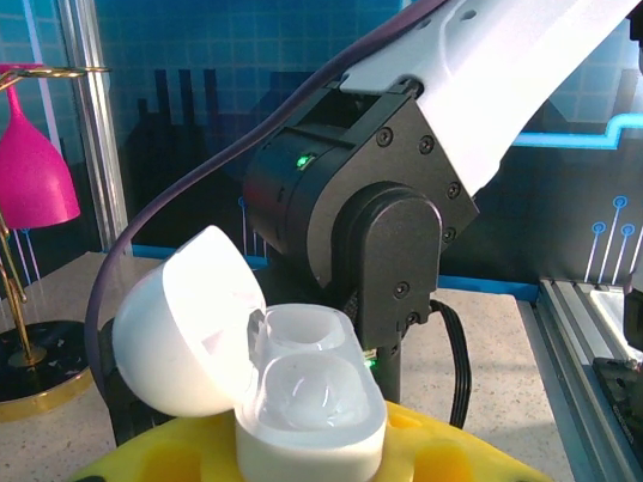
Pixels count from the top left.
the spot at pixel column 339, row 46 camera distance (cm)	67
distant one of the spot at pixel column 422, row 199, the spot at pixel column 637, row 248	spot at pixel column 637, row 248
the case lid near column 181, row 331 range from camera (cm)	6
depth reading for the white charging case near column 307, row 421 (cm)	6
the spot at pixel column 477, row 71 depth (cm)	17
